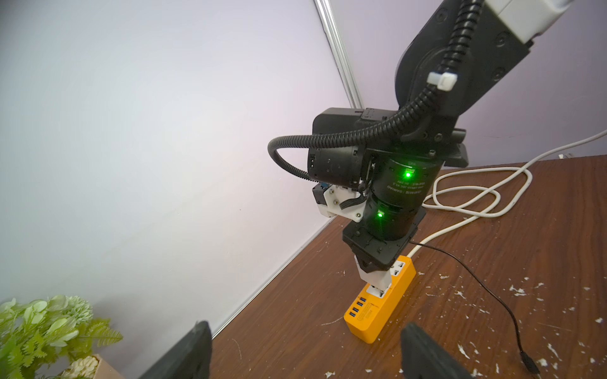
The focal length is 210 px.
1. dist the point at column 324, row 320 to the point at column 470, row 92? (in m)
0.390 meters.
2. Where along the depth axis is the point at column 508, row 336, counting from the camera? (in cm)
26.2 centimeters.
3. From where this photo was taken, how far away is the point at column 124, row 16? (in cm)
41.7 centimeters.
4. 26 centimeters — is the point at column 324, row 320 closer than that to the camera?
No.
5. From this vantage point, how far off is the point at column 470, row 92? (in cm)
13.6 centimeters.
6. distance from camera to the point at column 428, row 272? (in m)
0.386 meters.
